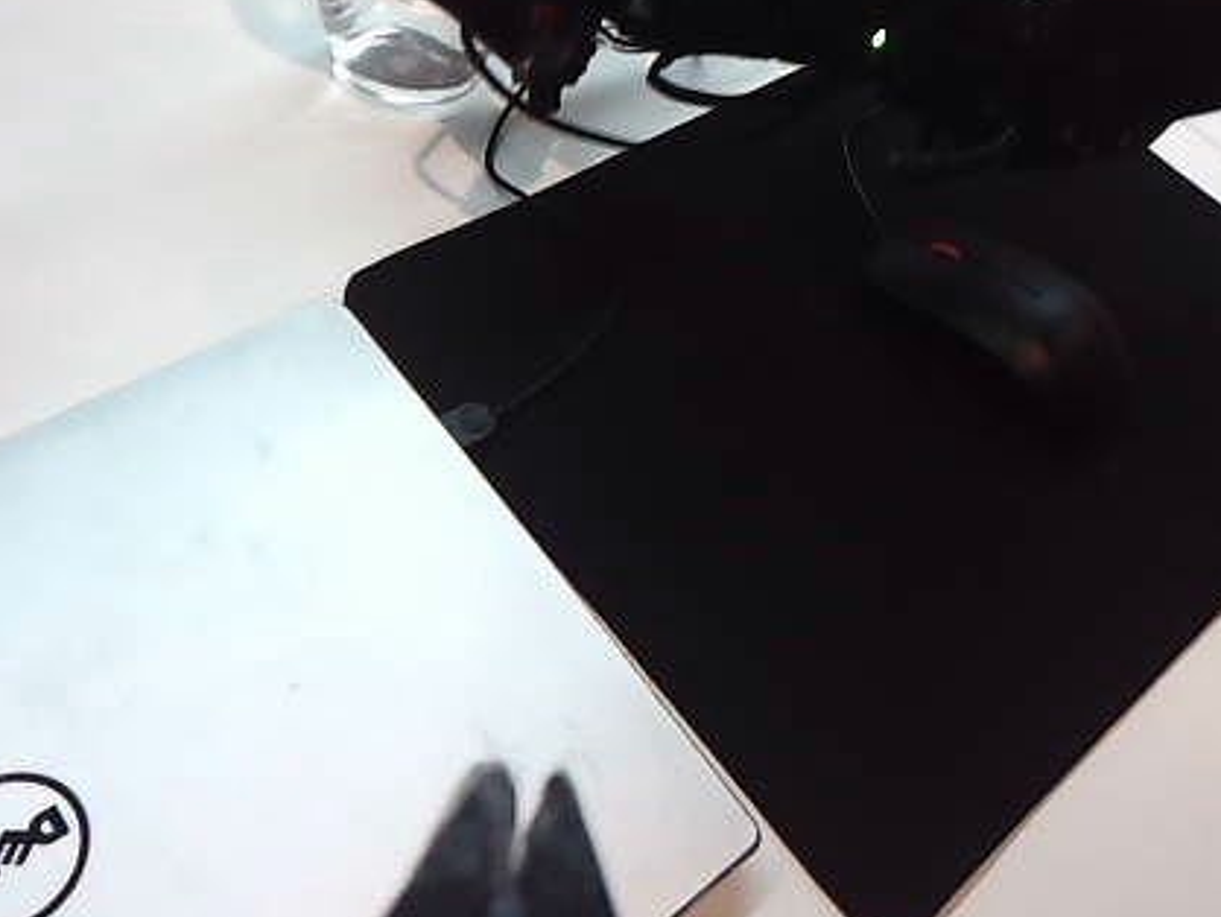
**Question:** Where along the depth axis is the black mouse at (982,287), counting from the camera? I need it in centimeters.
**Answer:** 51.3

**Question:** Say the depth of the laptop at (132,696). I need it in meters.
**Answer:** 0.367

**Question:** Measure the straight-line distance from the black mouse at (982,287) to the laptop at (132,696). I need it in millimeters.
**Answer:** 328

